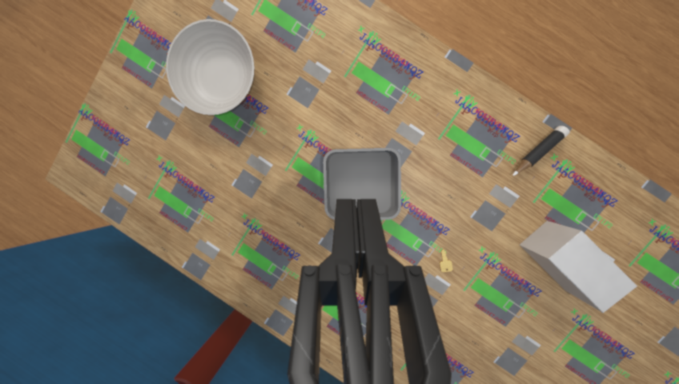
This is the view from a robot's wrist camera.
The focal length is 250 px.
Q: For the log: distance between the key at column 445, row 262 and the tray at column 363, row 178? Roughly is fine. Tell me briefly.
A: Around 20 centimeters, point to point.
Q: Work out how far the bowl at column 210, row 66 is from the camera's viewpoint. Roughly is fine. Tell me briefly.
A: 44 centimeters, roughly.
Q: Next, the distance between the marker at column 542, row 148 and the bowl at column 210, row 66. Roughly is fine. Answer in a sentence.
A: My estimate is 56 centimeters.
